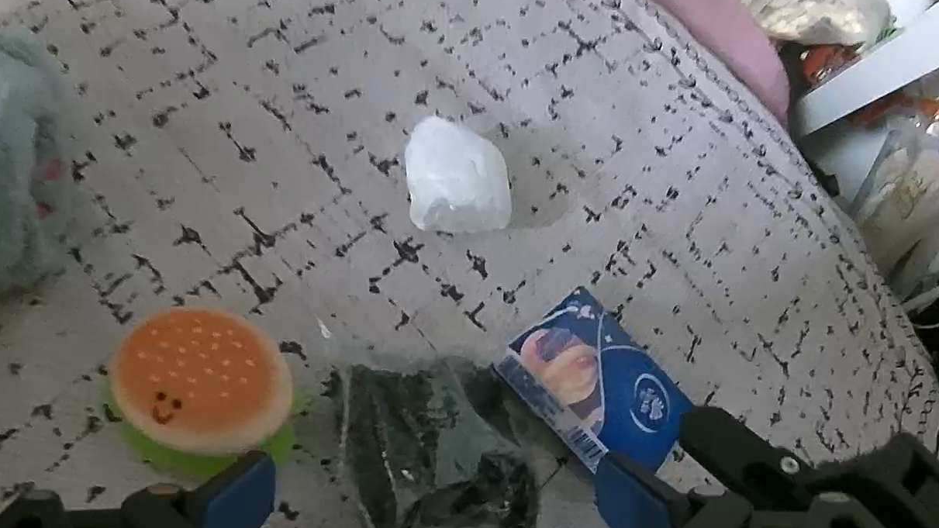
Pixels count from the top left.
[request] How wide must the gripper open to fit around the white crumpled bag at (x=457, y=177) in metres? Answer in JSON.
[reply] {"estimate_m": 0.042}
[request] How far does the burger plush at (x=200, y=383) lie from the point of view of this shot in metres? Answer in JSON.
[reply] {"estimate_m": 0.154}
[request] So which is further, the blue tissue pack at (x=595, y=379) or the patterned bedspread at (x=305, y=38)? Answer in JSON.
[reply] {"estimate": "patterned bedspread"}
